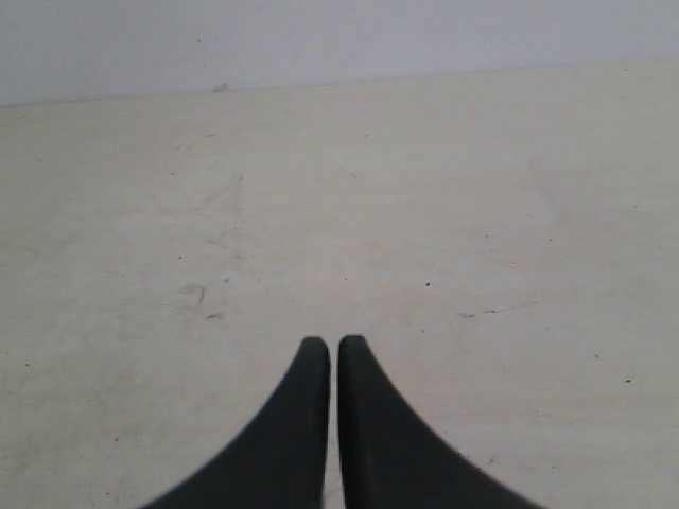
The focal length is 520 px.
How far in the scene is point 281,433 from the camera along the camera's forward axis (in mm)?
77

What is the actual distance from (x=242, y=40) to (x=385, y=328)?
1.460 feet

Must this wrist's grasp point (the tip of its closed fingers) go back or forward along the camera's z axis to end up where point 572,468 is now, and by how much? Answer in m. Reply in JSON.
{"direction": "forward", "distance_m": 0.134}

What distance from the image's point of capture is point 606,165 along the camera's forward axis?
45.1cm

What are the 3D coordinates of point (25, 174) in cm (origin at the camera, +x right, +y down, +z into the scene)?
(-32.6, -6.1, 55.2)

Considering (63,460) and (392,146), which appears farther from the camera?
(392,146)

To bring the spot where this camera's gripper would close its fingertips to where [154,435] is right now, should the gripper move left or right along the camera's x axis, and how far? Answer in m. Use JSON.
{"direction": "left", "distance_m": 0.102}

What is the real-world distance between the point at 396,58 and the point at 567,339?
429 mm

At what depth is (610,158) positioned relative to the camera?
1.507 feet

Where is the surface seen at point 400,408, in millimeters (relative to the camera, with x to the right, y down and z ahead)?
(10, 28, 84)

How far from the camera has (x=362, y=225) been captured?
0.423m

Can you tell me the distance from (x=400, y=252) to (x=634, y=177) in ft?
0.692

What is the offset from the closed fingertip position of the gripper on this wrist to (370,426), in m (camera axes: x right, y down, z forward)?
(0.005, -0.003, -0.042)

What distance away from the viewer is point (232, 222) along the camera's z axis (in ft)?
1.465

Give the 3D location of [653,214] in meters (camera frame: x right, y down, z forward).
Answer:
(0.235, -0.013, 0.394)

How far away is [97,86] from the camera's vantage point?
688 millimetres

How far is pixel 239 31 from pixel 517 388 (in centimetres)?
51.8

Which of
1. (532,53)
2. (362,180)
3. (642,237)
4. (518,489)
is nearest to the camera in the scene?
(518,489)

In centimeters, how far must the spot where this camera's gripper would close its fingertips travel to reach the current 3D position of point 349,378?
2.6

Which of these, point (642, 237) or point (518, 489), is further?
point (642, 237)

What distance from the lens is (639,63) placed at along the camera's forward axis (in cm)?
61.0

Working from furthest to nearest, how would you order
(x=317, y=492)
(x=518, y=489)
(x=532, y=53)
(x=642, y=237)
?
1. (x=532, y=53)
2. (x=642, y=237)
3. (x=518, y=489)
4. (x=317, y=492)

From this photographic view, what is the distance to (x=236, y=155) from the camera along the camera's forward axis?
1.776ft

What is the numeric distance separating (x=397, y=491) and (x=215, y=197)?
0.439 m

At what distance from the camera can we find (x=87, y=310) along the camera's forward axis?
1.244ft

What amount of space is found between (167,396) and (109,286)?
0.124 meters

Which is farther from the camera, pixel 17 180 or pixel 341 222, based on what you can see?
pixel 17 180
